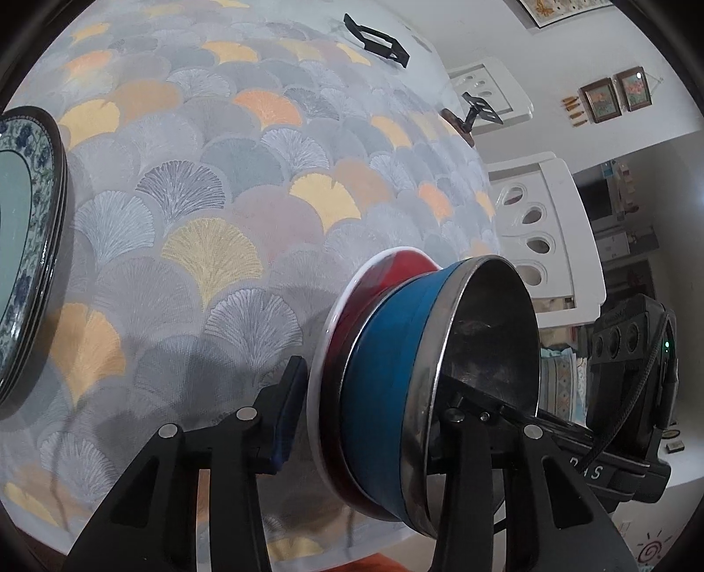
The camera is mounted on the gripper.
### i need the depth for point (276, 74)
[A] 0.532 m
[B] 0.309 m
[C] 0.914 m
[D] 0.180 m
D

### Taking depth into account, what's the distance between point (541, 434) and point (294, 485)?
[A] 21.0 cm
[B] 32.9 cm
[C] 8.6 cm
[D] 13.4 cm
D

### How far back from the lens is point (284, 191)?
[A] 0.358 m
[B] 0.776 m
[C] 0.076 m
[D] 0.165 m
D

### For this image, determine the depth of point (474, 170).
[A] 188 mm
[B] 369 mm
B

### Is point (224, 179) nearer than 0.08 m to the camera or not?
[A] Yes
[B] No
B

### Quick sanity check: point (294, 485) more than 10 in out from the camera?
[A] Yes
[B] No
B

